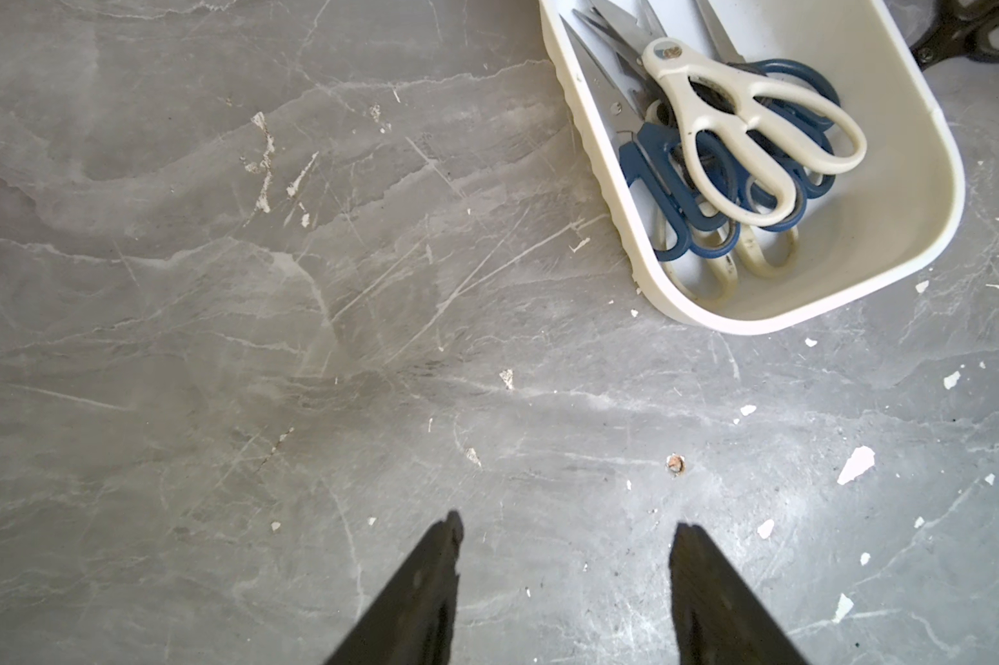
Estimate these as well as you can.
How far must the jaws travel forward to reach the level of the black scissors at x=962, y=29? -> Around 0.270m forward.
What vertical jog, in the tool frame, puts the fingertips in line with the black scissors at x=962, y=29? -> You'd move 0.111m up.
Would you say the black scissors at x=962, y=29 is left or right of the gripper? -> right
